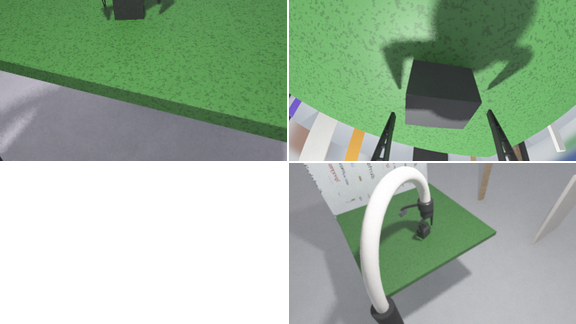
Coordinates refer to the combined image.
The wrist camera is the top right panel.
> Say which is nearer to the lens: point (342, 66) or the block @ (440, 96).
The nearer one is the block @ (440, 96).
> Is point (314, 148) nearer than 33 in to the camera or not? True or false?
False
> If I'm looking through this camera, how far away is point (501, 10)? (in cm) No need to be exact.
That's 9 cm.
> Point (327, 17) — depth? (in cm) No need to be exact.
Maybe 9 cm.
